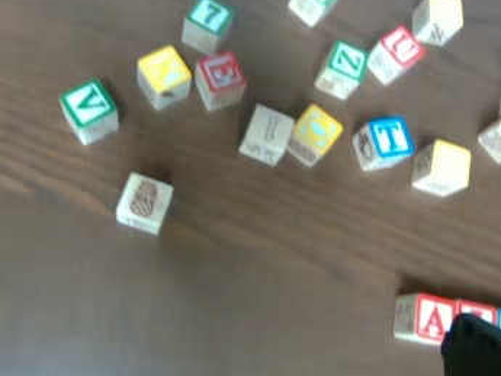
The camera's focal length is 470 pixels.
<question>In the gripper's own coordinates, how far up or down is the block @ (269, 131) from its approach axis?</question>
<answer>2.0 inches down.</answer>
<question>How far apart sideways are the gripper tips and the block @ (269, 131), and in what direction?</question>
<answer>1.6 inches right.</answer>
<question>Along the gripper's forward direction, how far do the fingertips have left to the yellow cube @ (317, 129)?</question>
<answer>10.1 inches.</answer>
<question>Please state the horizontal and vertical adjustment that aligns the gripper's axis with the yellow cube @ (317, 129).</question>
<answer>3.0 inches right, then 2.0 inches down.</answer>
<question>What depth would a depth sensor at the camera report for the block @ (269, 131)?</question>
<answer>13.4 inches.</answer>
